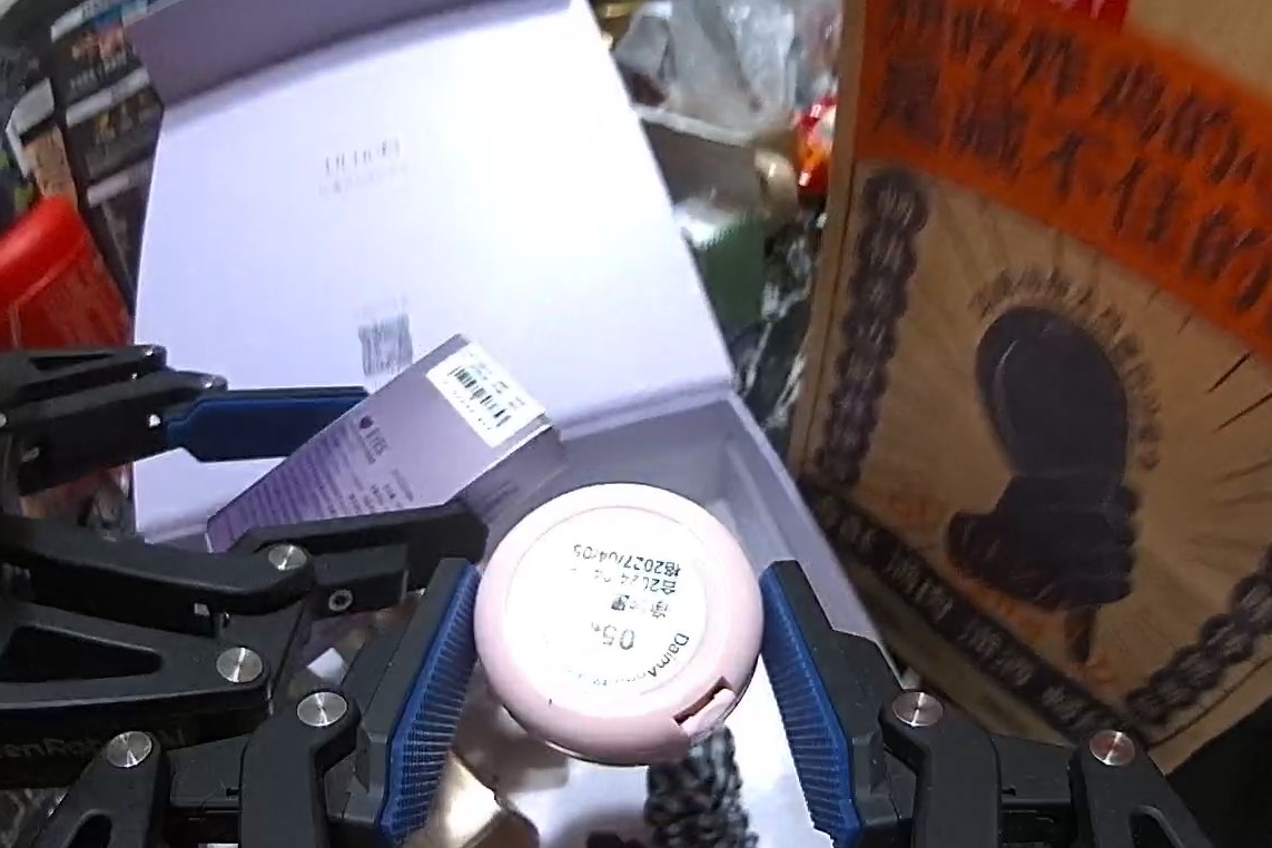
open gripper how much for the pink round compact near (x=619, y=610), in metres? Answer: 0.046 m
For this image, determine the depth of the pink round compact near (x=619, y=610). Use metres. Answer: 0.105 m
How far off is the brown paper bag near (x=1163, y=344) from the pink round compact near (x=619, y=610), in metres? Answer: 0.107 m
